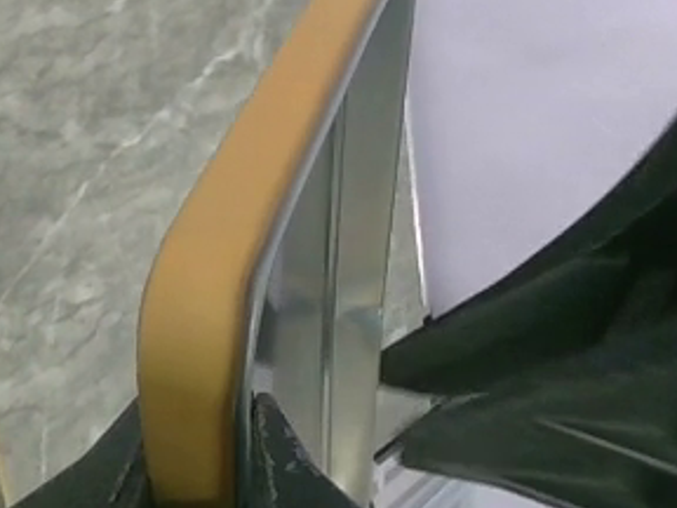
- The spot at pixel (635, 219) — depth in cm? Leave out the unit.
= 25.3
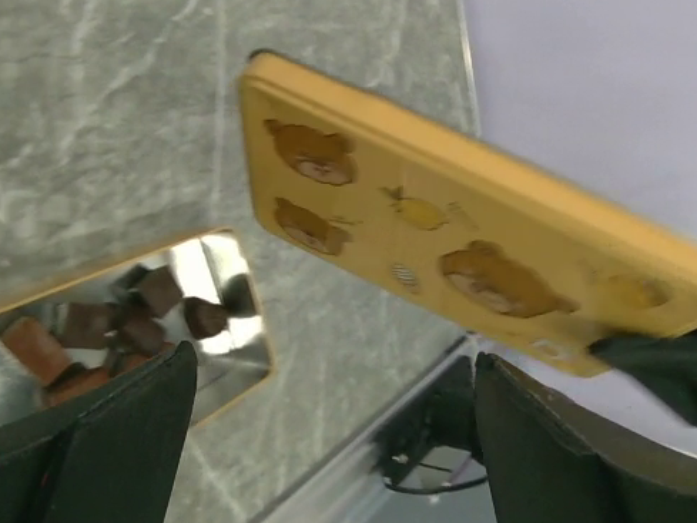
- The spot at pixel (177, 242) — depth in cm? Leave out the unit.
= 37.8
